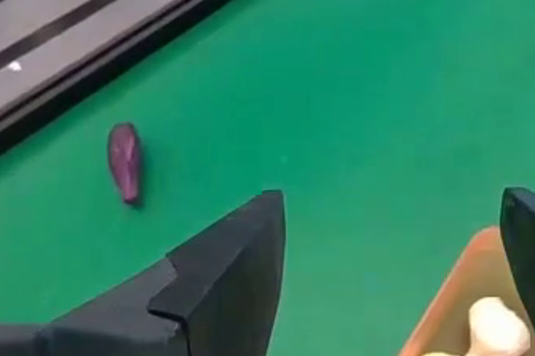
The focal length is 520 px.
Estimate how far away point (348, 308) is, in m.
0.305
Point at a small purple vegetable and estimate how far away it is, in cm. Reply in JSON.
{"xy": [123, 139], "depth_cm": 34.9}
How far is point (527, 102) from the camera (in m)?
0.407
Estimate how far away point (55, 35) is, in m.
1.651
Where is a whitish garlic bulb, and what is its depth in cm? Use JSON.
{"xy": [500, 334], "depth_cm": 27.0}
